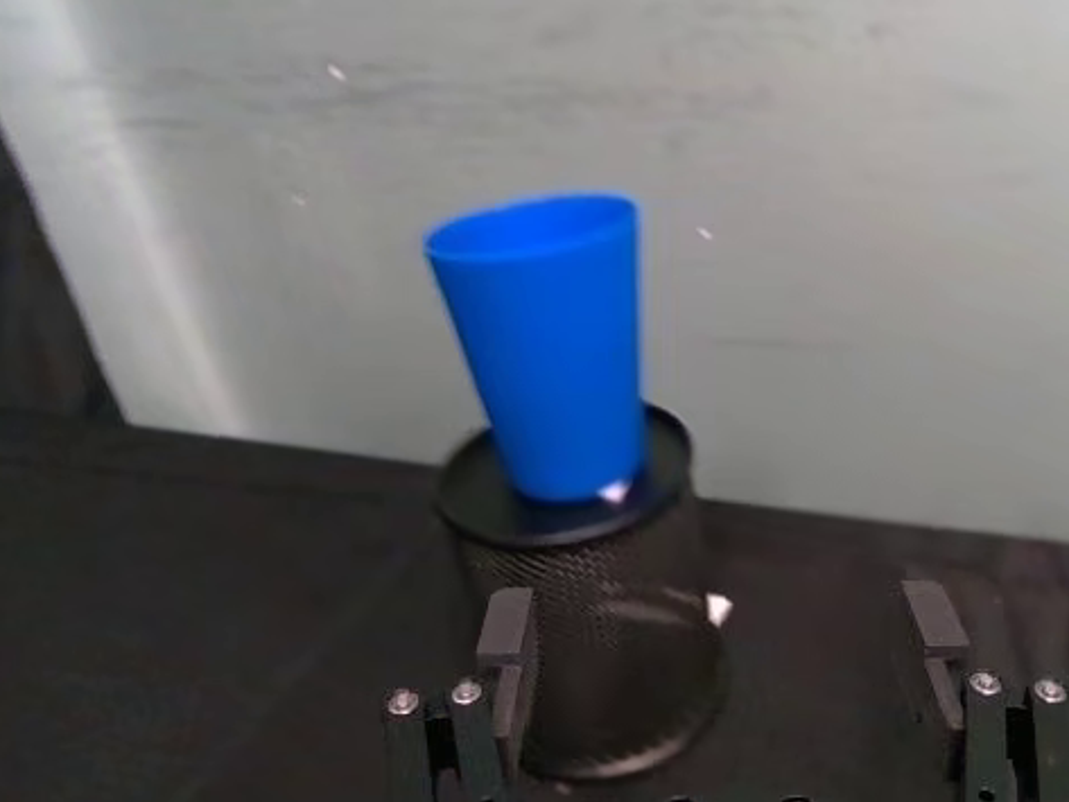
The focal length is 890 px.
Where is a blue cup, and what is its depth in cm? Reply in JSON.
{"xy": [534, 274], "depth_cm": 23.2}
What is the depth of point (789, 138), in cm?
61.4
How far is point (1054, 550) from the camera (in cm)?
35.8
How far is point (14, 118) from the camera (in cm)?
95.1
